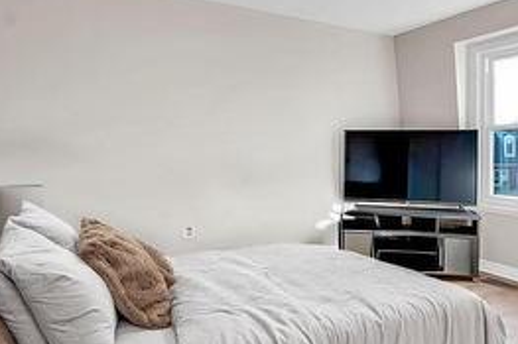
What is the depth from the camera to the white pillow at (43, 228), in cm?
183.9
